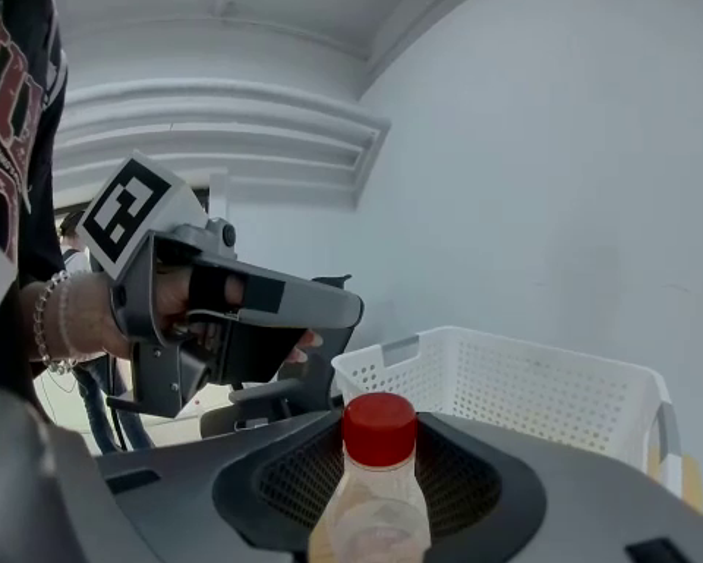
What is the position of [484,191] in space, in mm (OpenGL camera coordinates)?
(519, 375, -767)

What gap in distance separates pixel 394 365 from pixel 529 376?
0.22 meters

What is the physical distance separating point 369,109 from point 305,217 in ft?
3.08

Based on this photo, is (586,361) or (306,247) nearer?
(586,361)

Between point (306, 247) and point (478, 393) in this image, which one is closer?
point (478, 393)

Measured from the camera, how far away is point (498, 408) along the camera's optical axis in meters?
0.30

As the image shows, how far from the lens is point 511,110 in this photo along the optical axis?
60.2 cm

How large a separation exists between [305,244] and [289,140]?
73.9cm

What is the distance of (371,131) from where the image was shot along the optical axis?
1378mm

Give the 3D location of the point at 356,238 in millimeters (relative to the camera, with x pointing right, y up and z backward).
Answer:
(36, 337, -1719)

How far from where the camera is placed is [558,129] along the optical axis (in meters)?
0.47

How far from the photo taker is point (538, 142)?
54.5 centimetres

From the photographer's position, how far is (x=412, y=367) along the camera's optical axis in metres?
0.36

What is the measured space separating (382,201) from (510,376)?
1292 mm

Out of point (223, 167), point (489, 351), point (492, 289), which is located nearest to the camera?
point (489, 351)

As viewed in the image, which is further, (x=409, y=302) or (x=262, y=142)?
(x=262, y=142)

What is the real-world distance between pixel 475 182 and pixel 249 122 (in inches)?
49.98

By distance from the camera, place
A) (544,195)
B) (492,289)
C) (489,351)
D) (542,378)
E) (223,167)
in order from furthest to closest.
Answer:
1. (223,167)
2. (492,289)
3. (544,195)
4. (489,351)
5. (542,378)

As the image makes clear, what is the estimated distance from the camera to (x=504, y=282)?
2.351 feet

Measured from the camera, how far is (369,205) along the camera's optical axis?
4.991 ft

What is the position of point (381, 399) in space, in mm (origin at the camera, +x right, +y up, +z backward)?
(13, -55, -93)

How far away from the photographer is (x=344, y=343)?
38.61 inches

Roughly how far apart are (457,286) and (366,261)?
2.609ft
